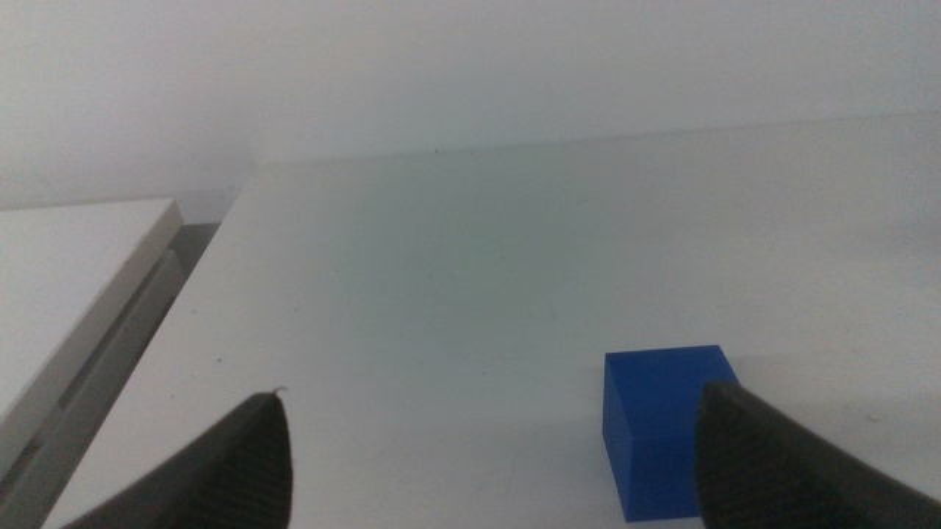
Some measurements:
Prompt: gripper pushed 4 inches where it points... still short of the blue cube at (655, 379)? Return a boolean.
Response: True

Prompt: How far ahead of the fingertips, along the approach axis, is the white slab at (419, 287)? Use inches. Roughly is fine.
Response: It's 12 inches.

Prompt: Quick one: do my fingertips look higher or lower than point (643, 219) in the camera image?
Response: The fingertips are lower in the camera image.

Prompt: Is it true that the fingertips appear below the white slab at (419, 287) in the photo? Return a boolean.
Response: True.

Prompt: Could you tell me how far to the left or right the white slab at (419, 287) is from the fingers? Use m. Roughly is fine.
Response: About 0.04 meters left, I think.

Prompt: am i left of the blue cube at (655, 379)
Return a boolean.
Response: True

